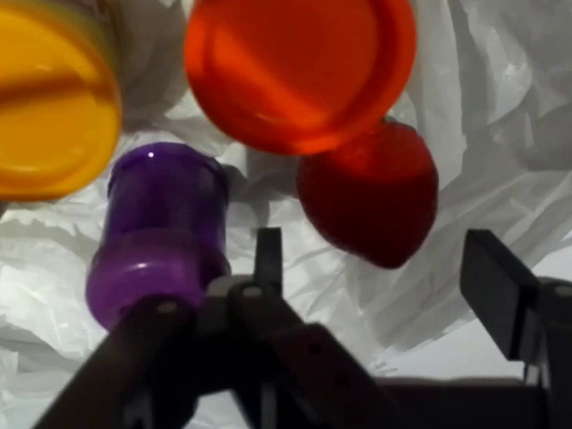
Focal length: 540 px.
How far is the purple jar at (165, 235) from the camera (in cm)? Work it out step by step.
Actual size ~ 3.8 cm
Opposite edges: (103, 236), (224, 235)
Size in pixels = sqrt((224 - 103)**2 + (236 - 235)**2) = 121 px
Distance from the camera = focal length * actual size / size in pixels = 540 * 3.8 / 121 = 17.0 cm
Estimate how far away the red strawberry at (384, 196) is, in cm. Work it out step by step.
Actual size ~ 3.9 cm
Opposite edges: (317, 228), (437, 173)
Size in pixels = sqrt((437 - 317)**2 + (228 - 173)**2) = 132 px
Distance from the camera = focal length * actual size / size in pixels = 540 * 3.9 / 132 = 16.0 cm
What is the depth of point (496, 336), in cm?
14.2
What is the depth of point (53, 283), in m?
0.22
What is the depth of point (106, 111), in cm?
12.3
